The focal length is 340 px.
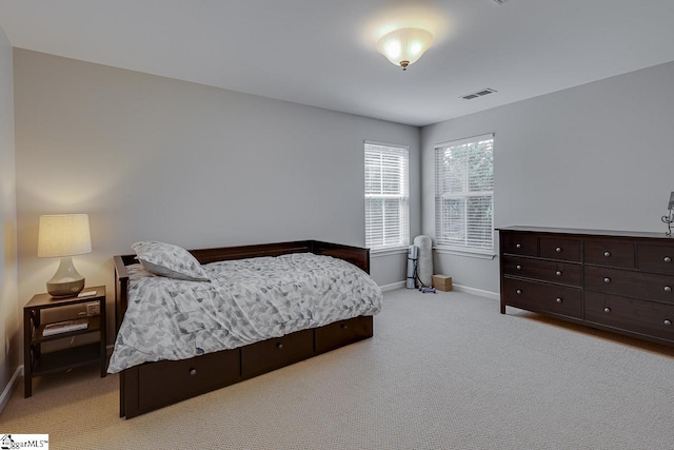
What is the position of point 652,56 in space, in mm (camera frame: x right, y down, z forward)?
(2672, -1427, 2873)

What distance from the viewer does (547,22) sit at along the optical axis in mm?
2295

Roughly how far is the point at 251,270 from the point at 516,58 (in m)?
2.92

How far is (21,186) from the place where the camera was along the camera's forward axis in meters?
2.61

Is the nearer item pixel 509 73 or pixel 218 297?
pixel 218 297

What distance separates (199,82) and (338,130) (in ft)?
5.77

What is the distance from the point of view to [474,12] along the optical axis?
7.06ft

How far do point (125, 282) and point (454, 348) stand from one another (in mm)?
2582

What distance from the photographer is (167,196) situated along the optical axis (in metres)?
3.22

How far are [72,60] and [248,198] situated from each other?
6.05 feet

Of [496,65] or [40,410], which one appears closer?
[40,410]

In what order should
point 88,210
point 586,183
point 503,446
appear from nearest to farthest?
point 503,446, point 88,210, point 586,183

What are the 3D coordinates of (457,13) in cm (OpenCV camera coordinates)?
(77, -135, 216)

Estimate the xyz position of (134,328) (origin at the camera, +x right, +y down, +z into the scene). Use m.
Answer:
(-1.20, 0.61, 2.01)

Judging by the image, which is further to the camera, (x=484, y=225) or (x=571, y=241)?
(x=484, y=225)

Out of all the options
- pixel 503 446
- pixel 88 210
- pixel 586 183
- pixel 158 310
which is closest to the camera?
pixel 503 446

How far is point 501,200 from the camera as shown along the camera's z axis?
14.3 ft

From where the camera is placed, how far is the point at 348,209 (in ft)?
14.9

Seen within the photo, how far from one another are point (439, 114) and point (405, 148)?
0.72m

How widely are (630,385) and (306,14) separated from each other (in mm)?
3308

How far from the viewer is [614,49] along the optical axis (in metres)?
2.71

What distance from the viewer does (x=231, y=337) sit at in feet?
7.70

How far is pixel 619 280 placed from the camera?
300 cm
